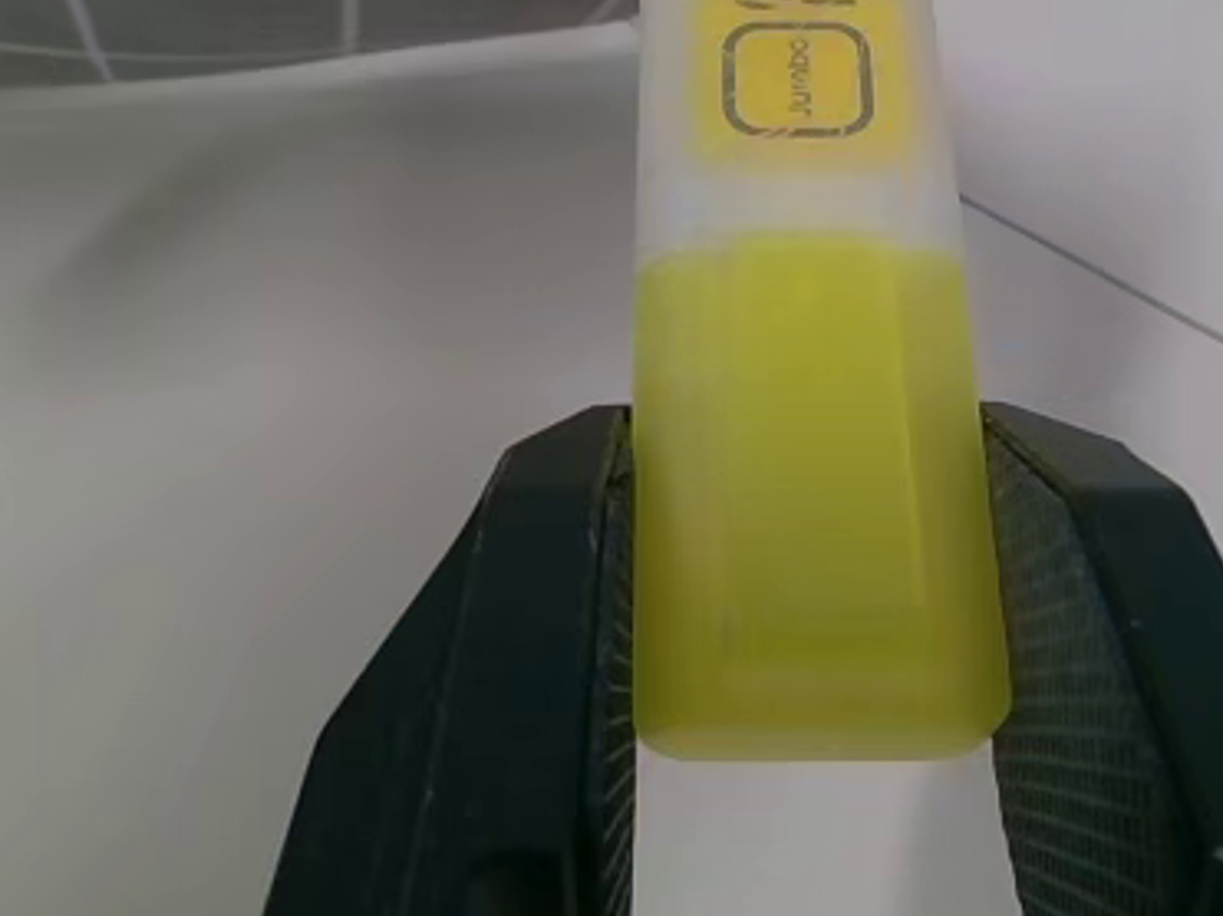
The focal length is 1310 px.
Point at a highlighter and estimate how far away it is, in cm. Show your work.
Pixel: (796, 308)
Endpoints: (637, 189), (954, 189)
Span in the image = 954 - 637 = 317 px
Physical span ≈ 2.5 cm
Distance = focal length * physical span / span in the image = 1310 * 2.5 / 317 = 10.3 cm
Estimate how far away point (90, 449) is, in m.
0.197
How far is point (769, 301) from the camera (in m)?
0.098
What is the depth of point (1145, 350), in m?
0.249
